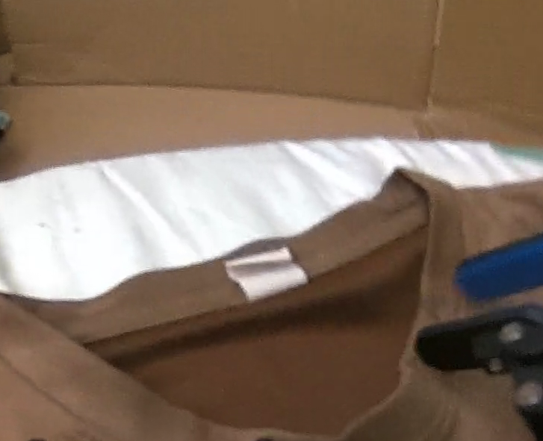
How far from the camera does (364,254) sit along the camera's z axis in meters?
0.210

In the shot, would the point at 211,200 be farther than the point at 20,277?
Yes

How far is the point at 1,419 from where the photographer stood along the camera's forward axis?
14.2cm

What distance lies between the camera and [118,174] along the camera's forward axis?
0.804 ft

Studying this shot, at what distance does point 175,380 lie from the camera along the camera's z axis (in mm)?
166

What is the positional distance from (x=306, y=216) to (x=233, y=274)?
2.06 inches

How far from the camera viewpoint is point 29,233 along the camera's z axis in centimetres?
21.4

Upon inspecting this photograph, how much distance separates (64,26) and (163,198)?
0.198 metres

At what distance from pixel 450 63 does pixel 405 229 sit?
0.172 metres

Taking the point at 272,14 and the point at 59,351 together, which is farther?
the point at 272,14

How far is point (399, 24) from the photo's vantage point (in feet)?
1.078

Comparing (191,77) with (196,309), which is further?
(191,77)

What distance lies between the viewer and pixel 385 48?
341 mm

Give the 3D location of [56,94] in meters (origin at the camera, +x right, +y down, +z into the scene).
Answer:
(-0.148, -0.095, 0.369)

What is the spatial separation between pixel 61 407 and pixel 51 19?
0.986 ft

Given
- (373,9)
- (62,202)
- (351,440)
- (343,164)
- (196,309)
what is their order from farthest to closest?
(373,9), (343,164), (62,202), (196,309), (351,440)

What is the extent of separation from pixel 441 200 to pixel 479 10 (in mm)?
166

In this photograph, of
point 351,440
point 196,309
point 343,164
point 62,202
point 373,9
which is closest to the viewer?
point 351,440

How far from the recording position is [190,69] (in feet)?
1.211

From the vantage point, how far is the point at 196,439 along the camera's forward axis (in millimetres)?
150

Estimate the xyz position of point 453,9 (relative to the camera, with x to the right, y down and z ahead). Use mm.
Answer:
(117, -132, 315)

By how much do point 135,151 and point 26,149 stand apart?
7.0 centimetres

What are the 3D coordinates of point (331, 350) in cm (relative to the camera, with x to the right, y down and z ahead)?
(2.1, 4.2, 17.9)
